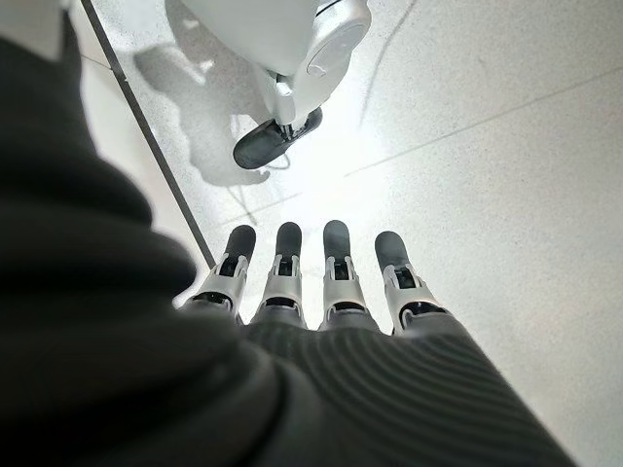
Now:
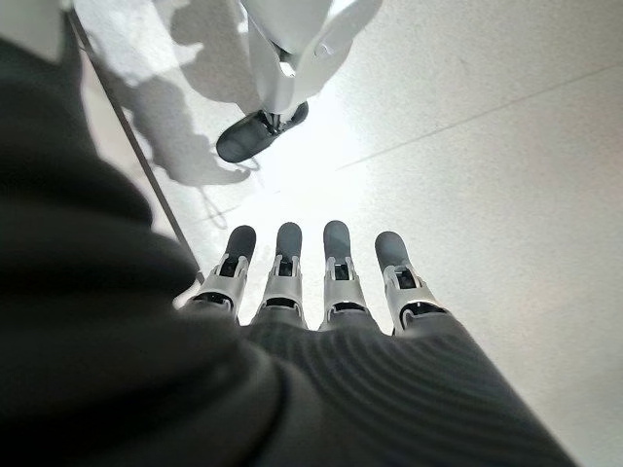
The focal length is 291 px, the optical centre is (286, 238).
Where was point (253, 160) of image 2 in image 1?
[269, 166]
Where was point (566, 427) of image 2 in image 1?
[596, 438]
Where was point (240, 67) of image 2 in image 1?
[256, 78]
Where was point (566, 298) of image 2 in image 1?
[597, 304]
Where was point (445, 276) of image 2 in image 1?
[465, 280]
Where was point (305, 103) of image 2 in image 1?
[317, 110]
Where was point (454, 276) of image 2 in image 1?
[475, 280]
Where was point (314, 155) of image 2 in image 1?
[329, 159]
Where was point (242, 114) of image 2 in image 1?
[256, 124]
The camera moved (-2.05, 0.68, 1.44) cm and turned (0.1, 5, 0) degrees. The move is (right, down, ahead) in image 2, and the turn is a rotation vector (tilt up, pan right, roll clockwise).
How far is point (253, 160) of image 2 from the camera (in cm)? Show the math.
Match in image 1: (269, 166)
Lens distortion: small
Without the rotation = (269, 166) rotated by (-0.1, -5, 0) degrees = (243, 166)
Disparity in x = 243 - 253 = -10 px
Pixels from centre = 243 - 286 = -43 px
Depth = (focal length * move right - pixels from centre * move ahead) / disparity = (291 * (-2.05) - (-43) * 1.44) / (-10) = (-596.55 - (-61.92)) / (-10) = -534.63 / (-10) = 53.5 cm
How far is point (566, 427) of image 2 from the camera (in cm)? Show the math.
Match in image 1: (596, 438)
Lens distortion: too large to triangulate
Estimated depth ≈ 72.6 cm
